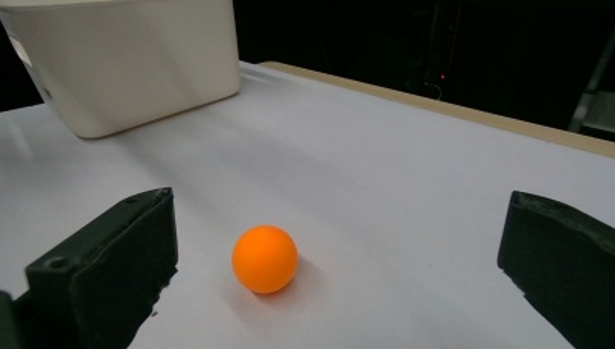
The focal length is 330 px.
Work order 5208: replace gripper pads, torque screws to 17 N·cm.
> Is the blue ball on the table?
There is a ball on the table, but it's orange, not blue.
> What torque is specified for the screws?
17 N·cm
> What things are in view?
An orange ball, a pale bin, a white table and dark gripper fingers.
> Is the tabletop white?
Yes, the tabletop is white.
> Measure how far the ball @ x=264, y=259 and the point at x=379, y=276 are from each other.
7.9 cm
